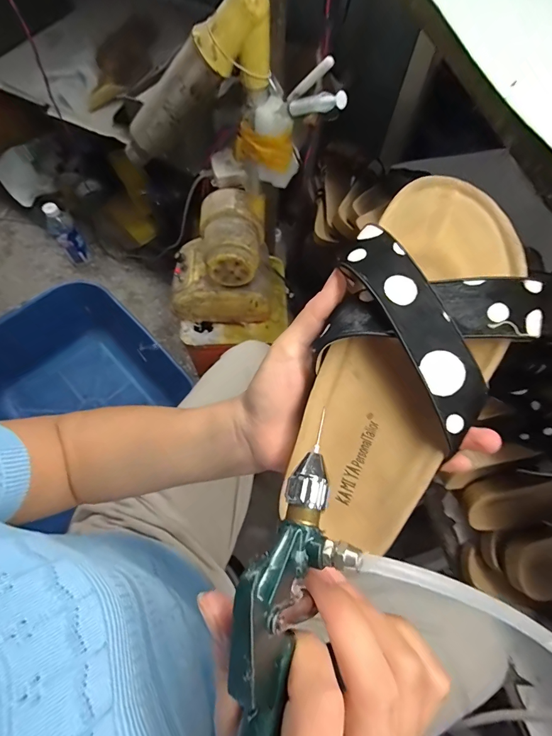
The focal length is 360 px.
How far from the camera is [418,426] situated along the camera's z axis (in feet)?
0.680

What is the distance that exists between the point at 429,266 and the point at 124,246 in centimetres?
127.5

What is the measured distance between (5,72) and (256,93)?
90.9cm

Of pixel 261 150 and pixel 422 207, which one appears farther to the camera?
pixel 261 150

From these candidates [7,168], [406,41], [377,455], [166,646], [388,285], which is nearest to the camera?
[388,285]

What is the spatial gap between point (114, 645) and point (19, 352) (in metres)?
1.092

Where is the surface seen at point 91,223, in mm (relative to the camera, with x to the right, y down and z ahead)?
(-649, -510, 1254)

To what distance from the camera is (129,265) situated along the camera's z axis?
1.267 m

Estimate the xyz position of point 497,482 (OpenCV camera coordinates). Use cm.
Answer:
(27.1, 14.0, 43.6)

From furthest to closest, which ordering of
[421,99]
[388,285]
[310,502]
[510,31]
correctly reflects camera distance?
[421,99] > [510,31] > [388,285] > [310,502]

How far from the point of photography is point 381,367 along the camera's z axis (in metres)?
0.215

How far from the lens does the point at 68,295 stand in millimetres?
1013

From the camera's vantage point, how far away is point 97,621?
0.206 meters

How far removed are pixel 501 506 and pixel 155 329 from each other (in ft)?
3.468

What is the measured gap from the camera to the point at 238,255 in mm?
642

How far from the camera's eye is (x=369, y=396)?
0.711 feet

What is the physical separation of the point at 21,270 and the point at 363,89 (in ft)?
4.045

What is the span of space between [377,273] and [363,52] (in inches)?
40.14

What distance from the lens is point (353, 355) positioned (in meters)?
0.217

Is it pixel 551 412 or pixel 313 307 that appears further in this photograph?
pixel 551 412

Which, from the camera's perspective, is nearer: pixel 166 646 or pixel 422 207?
pixel 422 207

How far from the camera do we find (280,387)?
22.5 centimetres

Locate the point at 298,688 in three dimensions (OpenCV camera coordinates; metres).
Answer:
(0.008, 0.115, 0.128)
